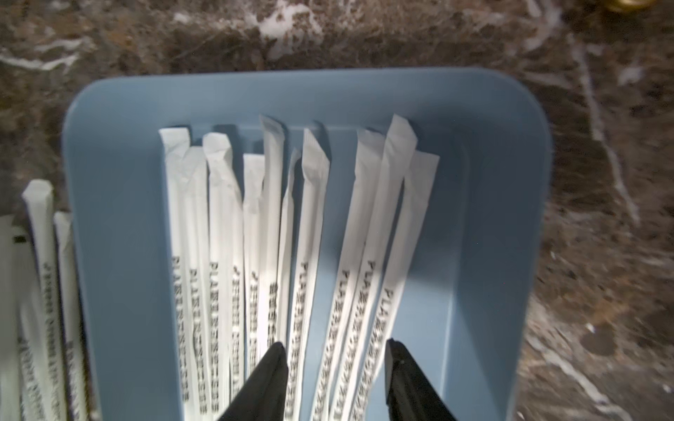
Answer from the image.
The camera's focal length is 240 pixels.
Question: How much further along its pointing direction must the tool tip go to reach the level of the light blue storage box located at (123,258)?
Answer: Around 3.3 cm.

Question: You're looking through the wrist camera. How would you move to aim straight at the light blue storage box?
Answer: 10.6 cm to the left, then 1.8 cm up.

